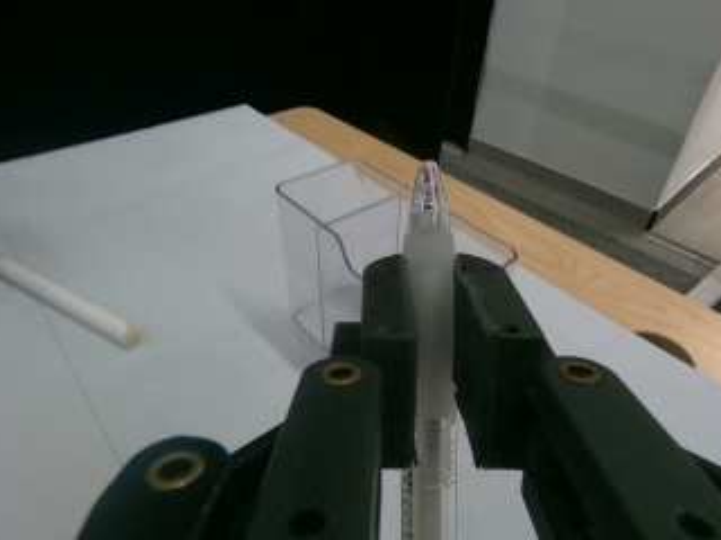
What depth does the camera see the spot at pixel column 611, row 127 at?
~1522 millimetres

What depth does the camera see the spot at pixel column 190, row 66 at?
~1145 millimetres

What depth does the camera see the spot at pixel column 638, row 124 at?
~1460 millimetres

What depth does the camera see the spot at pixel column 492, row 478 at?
~247 millimetres

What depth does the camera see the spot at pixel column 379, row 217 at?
~281 millimetres

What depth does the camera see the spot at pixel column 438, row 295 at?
~100 millimetres

